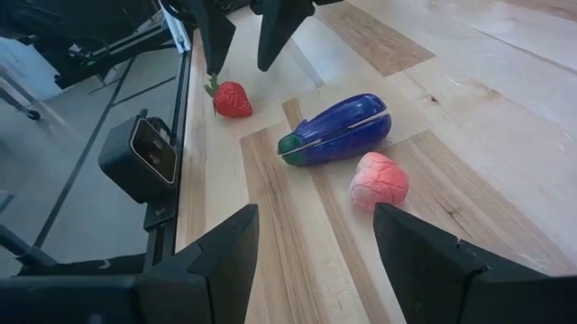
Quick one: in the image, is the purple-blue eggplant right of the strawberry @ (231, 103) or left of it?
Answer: Right
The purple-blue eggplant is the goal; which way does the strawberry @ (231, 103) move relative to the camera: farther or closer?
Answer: Closer
